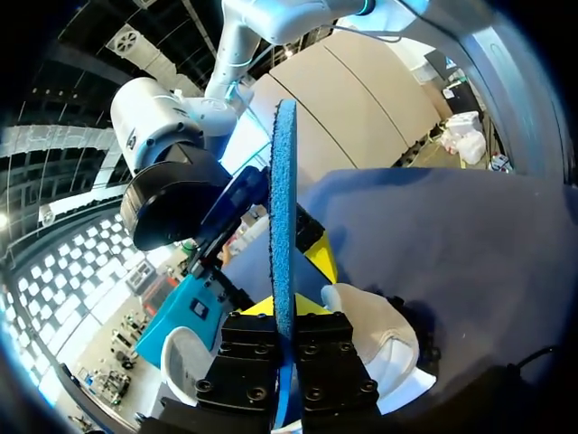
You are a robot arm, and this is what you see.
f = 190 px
**Estimate the camera's range to the surface at column 414, row 155. Use metres. Roughly is fine.**
roughly 2.0m

**Estimate the camera's range to the surface at column 420, row 225. Use metres. Roughly is fine.**
roughly 0.2m

**Estimate the camera's range to the surface at column 234, row 168. Use metres. Roughly is fine.**
roughly 1.7m

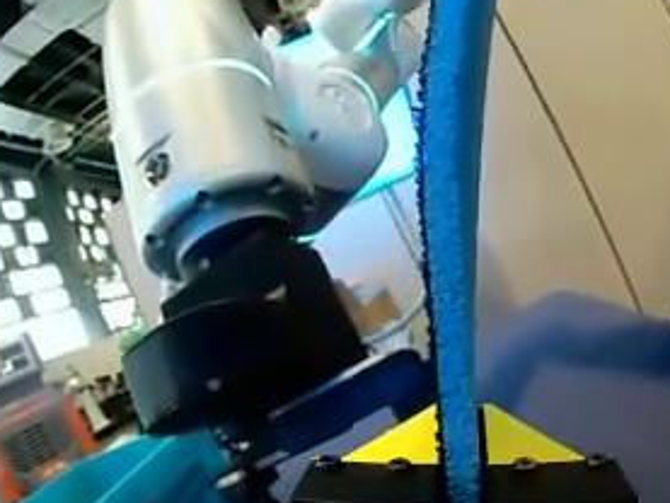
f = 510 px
**Estimate the camera's range to the surface at column 615, row 221. Use metres. Roughly is fine.**
roughly 2.0m

**Estimate the camera's range to the surface at column 567, row 88. Use metres. Roughly is fine.**
roughly 2.0m

**Estimate the camera's range to the surface at column 66, row 342. Use metres. Roughly is fine.**
roughly 6.2m

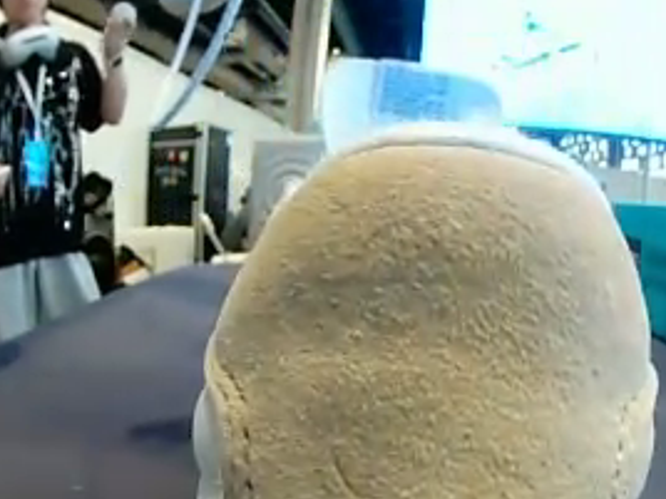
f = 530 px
**Estimate the camera's range to the surface at column 582, row 70. Use metres. Roughly is fine.**
roughly 1.5m

**Estimate the camera's range to the surface at column 378, row 13. Use metres. Roughly is fine.**
roughly 6.0m

**Estimate the camera's range to the surface at column 224, row 175. Use metres. Roughly is fine.**
roughly 4.9m

